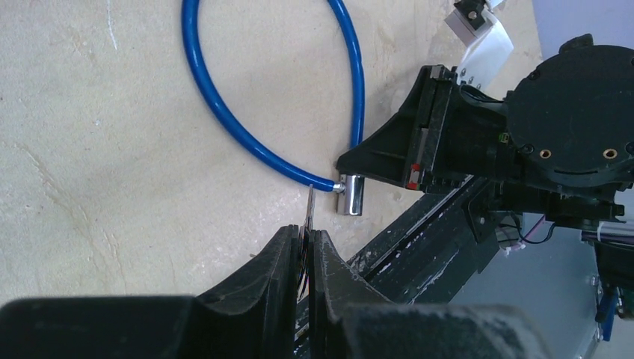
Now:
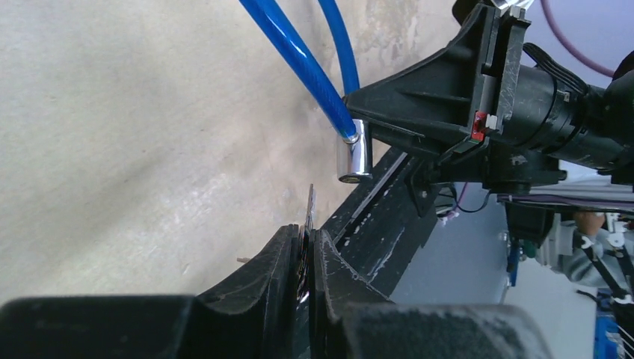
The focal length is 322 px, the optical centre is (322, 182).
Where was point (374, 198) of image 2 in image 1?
[429, 219]
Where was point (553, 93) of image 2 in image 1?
moved
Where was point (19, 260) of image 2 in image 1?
[168, 227]
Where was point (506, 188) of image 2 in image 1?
[570, 222]
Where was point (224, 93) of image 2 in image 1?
[302, 125]
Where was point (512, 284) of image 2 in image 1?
[605, 338]
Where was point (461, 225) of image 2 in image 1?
[530, 258]
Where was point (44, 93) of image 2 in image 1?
[191, 124]
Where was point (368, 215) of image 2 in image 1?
[420, 233]
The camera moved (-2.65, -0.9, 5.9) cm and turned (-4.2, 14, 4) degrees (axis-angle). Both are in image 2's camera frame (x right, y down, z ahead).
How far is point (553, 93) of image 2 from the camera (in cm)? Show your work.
In image 1: it moved, so can't triangulate
Depth by eye ≈ 21.6 cm
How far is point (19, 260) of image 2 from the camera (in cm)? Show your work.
In image 1: (168, 227)
Lens distortion: small
Without the rotation = (168, 227) rotated by (4.2, -14, -4) degrees = (62, 224)
Disparity in x = 62 - 19 = 43 px
Pixels from centre = 62 - 322 = -260 px
Depth = (focal length · move right - pixels from centre · move ahead) / disparity = (322 · (-2.65) - (-260) · 5.9) / 43 = (-853.3 - (-1534)) / 43 = 680.7 / 43 = 15.8 cm
